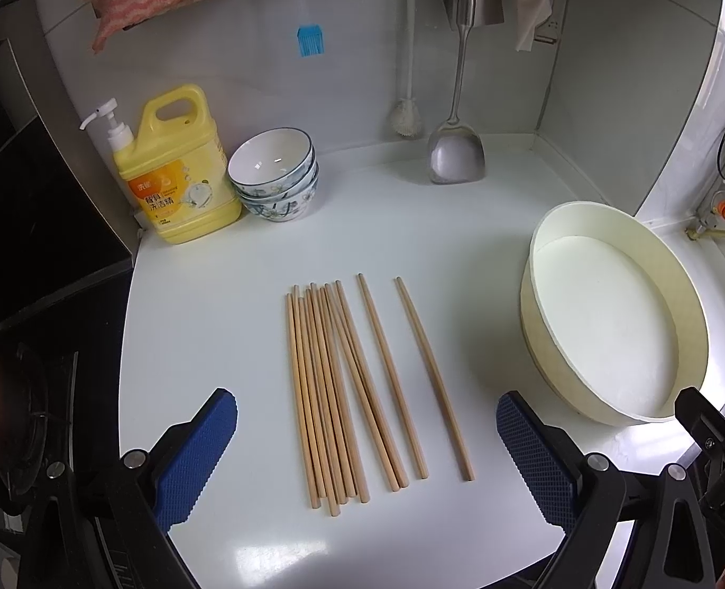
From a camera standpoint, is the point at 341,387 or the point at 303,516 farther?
the point at 341,387

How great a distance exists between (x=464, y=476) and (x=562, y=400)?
0.447ft

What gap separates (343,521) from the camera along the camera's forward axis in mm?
245

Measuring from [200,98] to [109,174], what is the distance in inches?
8.84

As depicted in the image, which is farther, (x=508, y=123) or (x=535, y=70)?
(x=508, y=123)

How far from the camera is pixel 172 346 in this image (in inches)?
13.74

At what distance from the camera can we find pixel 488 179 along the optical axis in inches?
19.08

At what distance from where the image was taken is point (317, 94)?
15.42 inches

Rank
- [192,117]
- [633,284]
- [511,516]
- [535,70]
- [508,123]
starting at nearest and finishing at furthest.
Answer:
1. [511,516]
2. [192,117]
3. [633,284]
4. [535,70]
5. [508,123]

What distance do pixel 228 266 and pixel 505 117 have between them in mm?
524

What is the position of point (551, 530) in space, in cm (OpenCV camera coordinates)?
(18.7, 23.3, 21.7)

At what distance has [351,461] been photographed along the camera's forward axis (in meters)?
0.276

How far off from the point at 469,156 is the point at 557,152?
0.684 feet

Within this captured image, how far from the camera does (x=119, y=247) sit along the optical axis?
401mm

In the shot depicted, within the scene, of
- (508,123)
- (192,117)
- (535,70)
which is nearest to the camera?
(192,117)

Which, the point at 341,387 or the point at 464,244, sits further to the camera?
the point at 464,244

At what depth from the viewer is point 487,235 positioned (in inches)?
16.45

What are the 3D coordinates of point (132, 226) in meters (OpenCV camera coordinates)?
(-0.384, -0.115, 0.434)

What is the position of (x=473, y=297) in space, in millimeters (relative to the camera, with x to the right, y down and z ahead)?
(130, 3, 366)

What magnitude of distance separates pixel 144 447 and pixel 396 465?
283 millimetres

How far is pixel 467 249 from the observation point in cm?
40.5

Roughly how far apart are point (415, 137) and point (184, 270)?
0.410 m

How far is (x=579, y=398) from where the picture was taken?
0.244m
